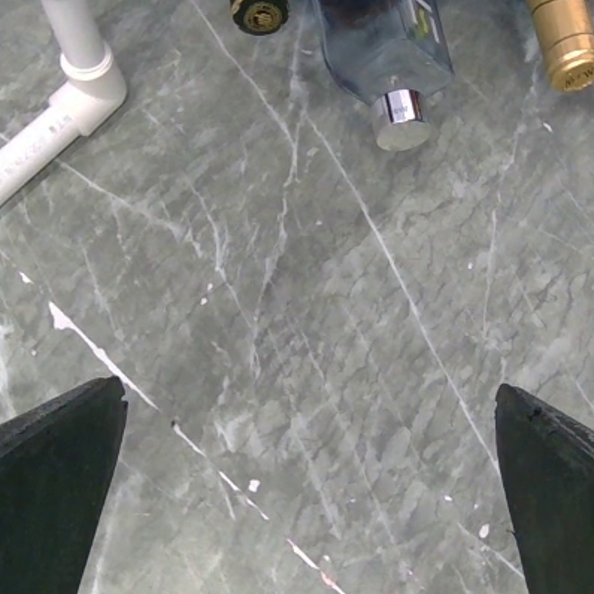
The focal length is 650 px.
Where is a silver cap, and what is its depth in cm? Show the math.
Location: (403, 130)
Endpoints: (395, 90), (406, 150)
Size in the image = sqrt((406 - 395)**2 + (150 - 90)**2) = 61 px
True size ~ 3.6 cm
Distance = focal length * true size / size in the image = 650 * 3.6 / 61 = 38.4 cm
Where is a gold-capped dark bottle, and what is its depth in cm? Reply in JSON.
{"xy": [258, 12], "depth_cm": 31.1}
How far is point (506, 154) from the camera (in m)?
0.467
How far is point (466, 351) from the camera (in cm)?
42.3
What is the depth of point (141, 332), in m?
0.414
